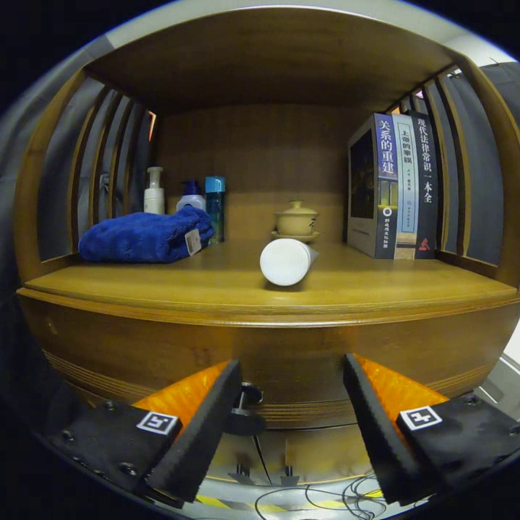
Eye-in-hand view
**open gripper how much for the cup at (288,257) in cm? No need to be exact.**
It's about 4 centimeters across.

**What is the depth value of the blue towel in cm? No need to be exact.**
About 24 centimeters from the camera.

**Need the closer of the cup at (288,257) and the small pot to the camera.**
I'd say the cup.

